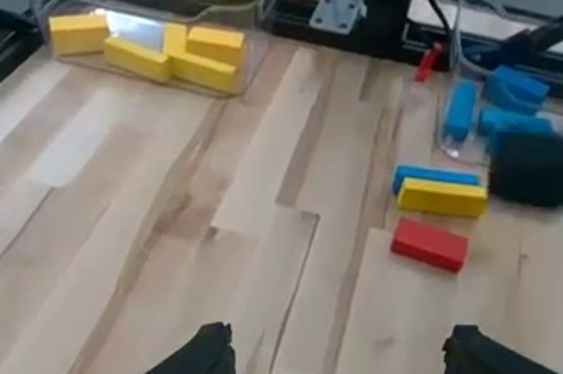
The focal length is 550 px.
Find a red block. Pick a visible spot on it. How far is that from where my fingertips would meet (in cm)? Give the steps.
Where the fingertips would meet: at (342, 348), depth ≈ 11.0 cm
Red block: at (424, 241), depth ≈ 46.1 cm
Ahead = object depth - fingertip depth = 46.1 - 11.0 = 35.1 cm
Right of the fingertips ≈ 10.2 cm
Down from the fingertips ≈ -2.8 cm
Distance = √(ahead² + right² + down²) = √(35.1² + 10.2² + (-2.8)²) = 36.7 cm
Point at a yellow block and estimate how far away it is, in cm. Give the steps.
Position in the image: (431, 197)
Edge pixels: (401, 192), (485, 203)
Size in pixels = √((485 - 401)² + (203 - 192)²) = 85 px
Real size ≈ 7.5 cm
Distance = focal length · real size / size in pixels = 550 · 7.5 / 85 = 48.5 cm
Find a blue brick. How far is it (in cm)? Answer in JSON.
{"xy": [462, 102], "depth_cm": 58.2}
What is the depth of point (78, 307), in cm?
40.5
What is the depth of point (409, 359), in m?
0.402
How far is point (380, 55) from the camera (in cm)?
66.4
